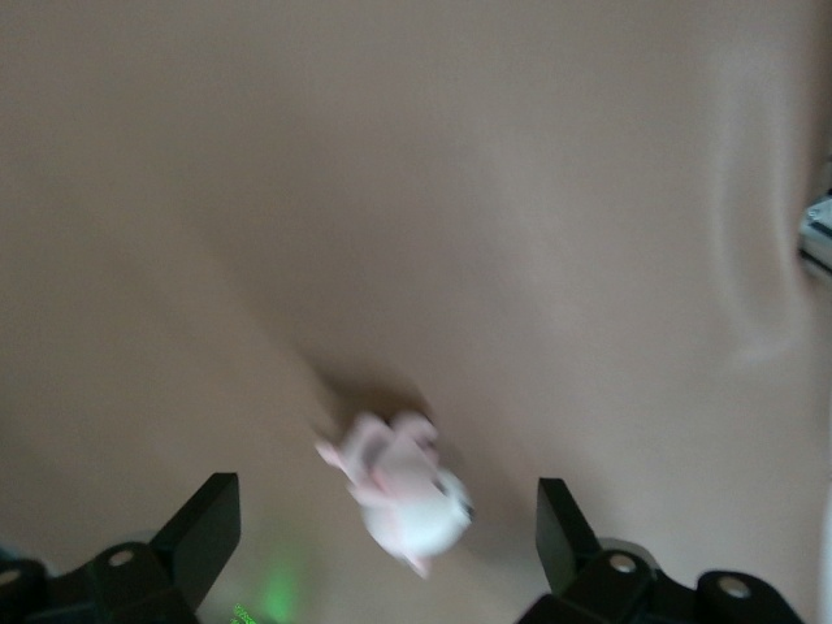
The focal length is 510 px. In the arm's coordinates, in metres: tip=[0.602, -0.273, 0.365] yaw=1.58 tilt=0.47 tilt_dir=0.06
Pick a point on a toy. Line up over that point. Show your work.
Toy: pixel (417, 512)
Going straight down, the gripper lands at: (396, 180)
Offset right in the image: about 0.010 m
Offset up in the image: about -0.335 m
Image right, in the arm's axes = (cos(yaw), sin(yaw)) = (cos(1.58), sin(1.58)) = (-0.009, 1.000)
Image up, in the arm's axes = (-sin(yaw), cos(yaw)) = (-1.000, -0.009)
Move = offset right * image right + offset up * image up = 0.010 * (-0.009, 1.000) + (-0.335) * (-1.000, -0.009) = (0.335, 0.013) m
New position = tip + move = (0.602, -0.273) + (0.335, 0.013) = (0.937, -0.260) m
Length of the move = sqrt(0.335^2 + 0.013^2) = 0.335 m
Lined up already (within 0.02 m)? 0.335 >= 0.02, so no
